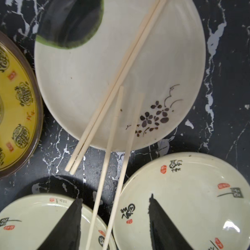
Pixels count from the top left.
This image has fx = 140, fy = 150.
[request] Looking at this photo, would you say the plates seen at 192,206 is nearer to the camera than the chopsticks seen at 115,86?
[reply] no
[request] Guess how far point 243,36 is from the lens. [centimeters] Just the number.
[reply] 14.5
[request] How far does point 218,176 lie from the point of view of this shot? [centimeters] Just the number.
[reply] 15.8
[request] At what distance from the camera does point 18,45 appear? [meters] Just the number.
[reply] 0.136
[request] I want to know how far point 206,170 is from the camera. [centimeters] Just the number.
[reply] 15.4
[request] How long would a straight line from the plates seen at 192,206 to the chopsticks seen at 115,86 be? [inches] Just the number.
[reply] 6.1
